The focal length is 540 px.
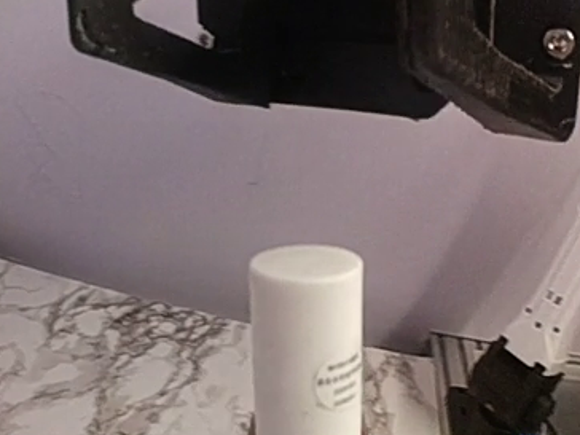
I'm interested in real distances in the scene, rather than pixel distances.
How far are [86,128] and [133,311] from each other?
0.251 m

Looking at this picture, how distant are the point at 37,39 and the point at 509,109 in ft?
2.290

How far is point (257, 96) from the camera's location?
15.2cm

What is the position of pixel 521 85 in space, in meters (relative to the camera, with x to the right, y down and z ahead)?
(0.043, -0.025, 0.092)

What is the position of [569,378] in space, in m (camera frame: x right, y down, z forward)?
(0.397, 0.231, 0.673)

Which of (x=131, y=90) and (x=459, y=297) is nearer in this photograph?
(x=131, y=90)

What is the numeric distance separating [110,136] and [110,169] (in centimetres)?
4.7

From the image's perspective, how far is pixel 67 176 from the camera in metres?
0.713

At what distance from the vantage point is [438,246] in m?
0.684

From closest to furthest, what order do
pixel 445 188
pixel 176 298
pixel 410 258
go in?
pixel 445 188
pixel 410 258
pixel 176 298

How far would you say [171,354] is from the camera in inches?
24.29

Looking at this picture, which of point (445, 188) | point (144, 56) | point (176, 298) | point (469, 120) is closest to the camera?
point (144, 56)

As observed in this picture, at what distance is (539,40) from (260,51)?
3.04 inches

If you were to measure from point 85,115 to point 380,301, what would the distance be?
47.2 cm

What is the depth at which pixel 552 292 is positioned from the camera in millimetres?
449

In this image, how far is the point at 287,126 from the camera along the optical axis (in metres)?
0.643

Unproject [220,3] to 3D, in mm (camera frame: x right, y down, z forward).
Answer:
(-20, -59, 141)

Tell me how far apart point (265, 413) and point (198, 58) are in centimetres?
8.5

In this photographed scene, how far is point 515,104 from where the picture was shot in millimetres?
93

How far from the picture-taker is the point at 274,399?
0.071 meters

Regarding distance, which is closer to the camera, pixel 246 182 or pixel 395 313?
pixel 246 182

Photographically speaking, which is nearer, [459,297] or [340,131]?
[340,131]

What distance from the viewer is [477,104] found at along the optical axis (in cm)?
8.4
